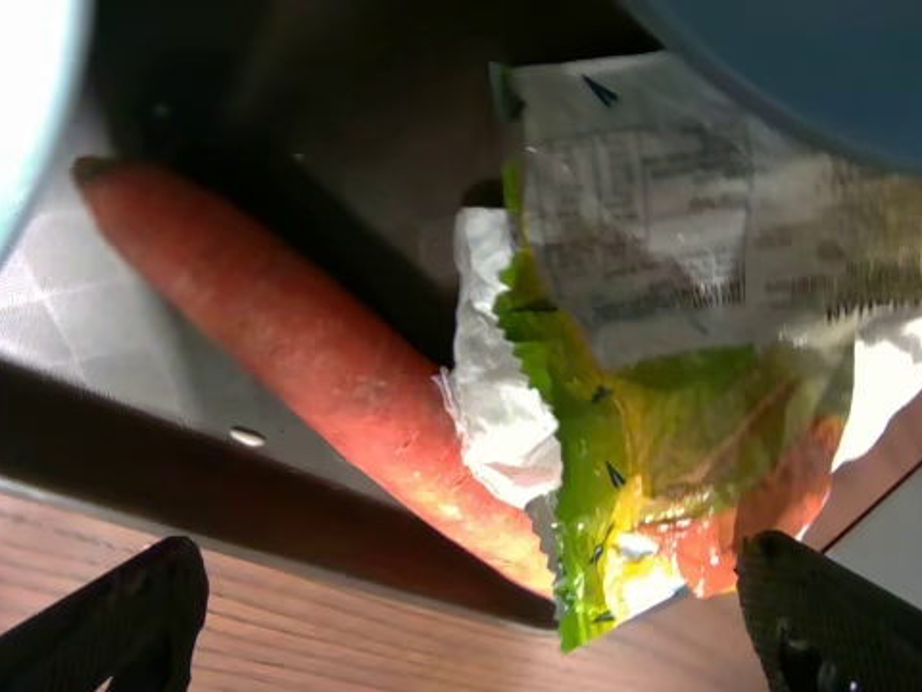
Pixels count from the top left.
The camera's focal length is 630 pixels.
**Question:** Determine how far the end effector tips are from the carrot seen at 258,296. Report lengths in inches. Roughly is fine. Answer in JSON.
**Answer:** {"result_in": 2}

